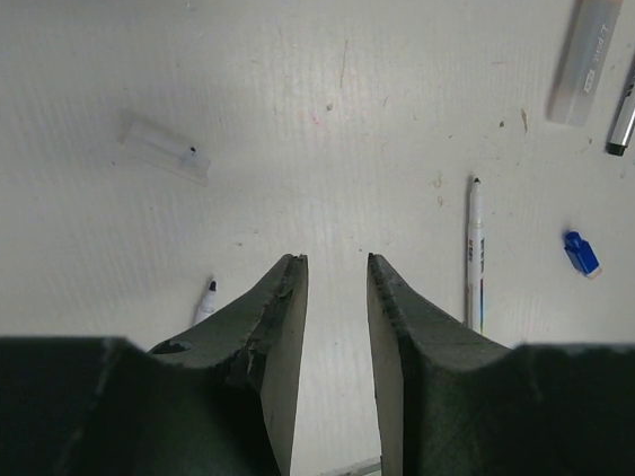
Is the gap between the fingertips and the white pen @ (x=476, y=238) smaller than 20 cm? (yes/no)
yes

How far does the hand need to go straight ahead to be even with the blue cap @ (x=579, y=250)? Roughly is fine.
approximately 9 cm

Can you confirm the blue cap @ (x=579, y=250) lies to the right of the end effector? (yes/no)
yes

